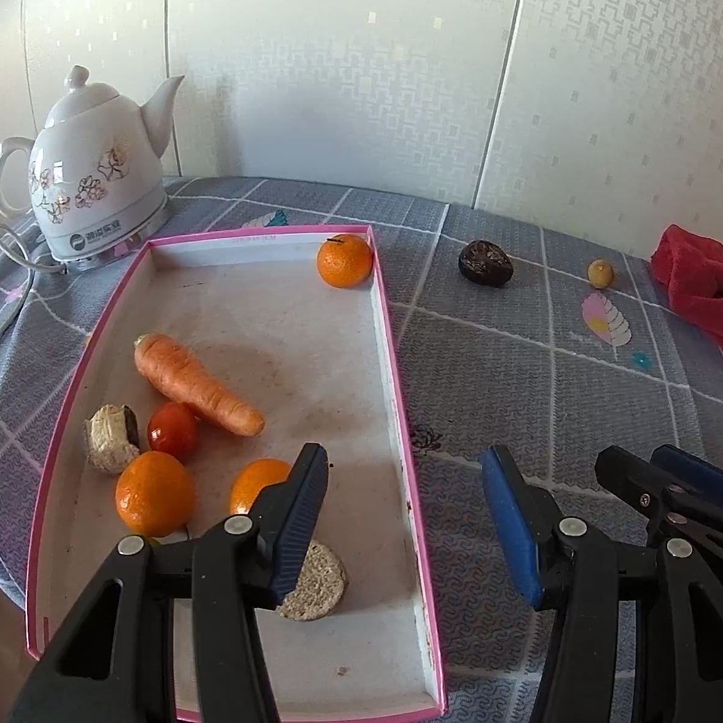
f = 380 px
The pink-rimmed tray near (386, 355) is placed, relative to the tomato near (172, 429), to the right in this shot.
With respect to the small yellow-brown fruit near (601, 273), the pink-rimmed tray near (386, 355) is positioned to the left in the frame.
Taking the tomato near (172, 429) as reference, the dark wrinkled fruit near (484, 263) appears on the right side in the photo.
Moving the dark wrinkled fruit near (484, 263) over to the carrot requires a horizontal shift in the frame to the left.
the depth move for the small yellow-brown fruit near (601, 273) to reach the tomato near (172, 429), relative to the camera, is closer
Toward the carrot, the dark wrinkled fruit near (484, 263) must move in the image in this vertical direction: down.
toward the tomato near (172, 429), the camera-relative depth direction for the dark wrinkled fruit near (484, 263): closer
